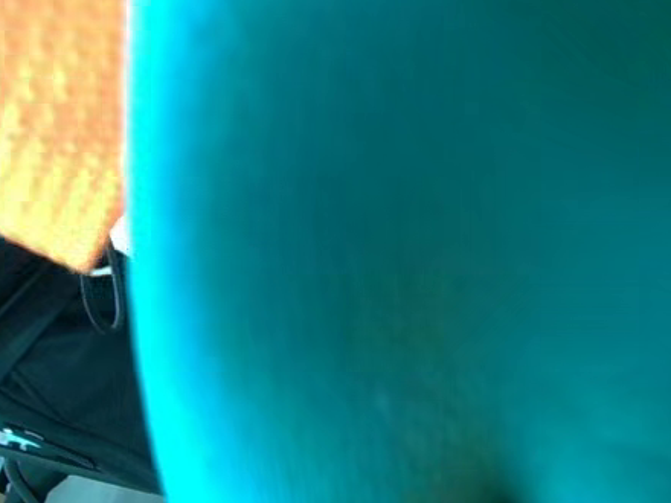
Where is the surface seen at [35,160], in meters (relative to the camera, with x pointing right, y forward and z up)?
(-0.040, 0.081, 0.012)

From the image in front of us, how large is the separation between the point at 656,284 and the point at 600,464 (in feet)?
0.064

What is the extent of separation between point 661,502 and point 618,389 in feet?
0.045

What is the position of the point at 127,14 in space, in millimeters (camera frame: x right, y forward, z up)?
(-22, 62, 25)

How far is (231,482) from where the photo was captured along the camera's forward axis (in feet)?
0.180

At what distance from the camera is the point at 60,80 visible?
0.255 ft

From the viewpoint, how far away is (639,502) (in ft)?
0.206

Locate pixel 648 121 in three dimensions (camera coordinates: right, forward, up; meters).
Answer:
(0.031, 0.058, 0.013)

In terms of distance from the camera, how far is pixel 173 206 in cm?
5.1

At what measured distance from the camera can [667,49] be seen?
0.185 feet

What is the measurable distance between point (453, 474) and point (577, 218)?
2.8 centimetres

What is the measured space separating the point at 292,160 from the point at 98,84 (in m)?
0.039

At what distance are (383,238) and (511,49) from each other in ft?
0.068

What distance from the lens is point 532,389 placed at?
60 mm

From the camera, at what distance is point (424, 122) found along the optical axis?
0.175ft

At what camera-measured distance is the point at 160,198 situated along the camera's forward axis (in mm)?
51

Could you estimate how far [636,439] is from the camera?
0.062 m
